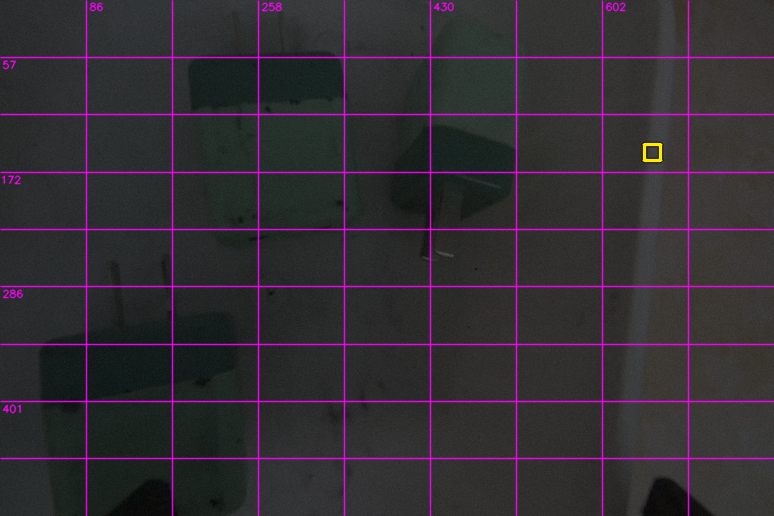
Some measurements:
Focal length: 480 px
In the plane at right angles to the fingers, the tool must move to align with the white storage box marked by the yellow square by 56 millimetres to the right and 54 millimetres up.
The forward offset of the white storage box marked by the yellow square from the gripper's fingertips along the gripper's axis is 47 millimetres.
